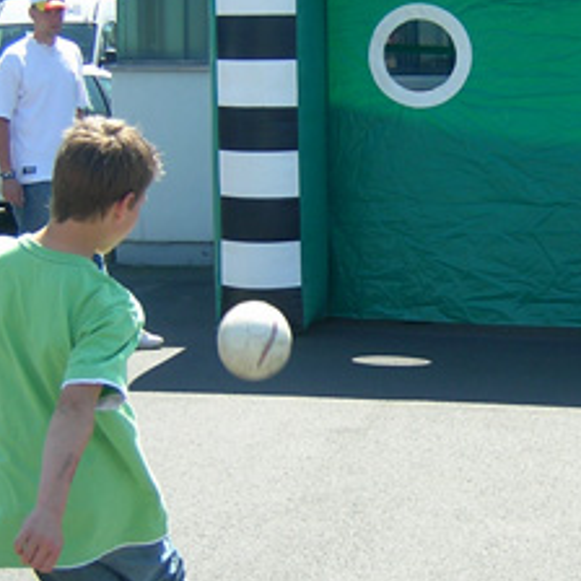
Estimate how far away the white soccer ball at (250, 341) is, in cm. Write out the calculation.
Edges: (254, 300), (254, 382)
Real span ≈ 23.1 cm
Span in the image = 382 − 300 = 82 px
Focal length ≈ 1290 px
Depth = focal length × real span / span in the image = 1290 × 23.1 / 82 = 363.4 cm
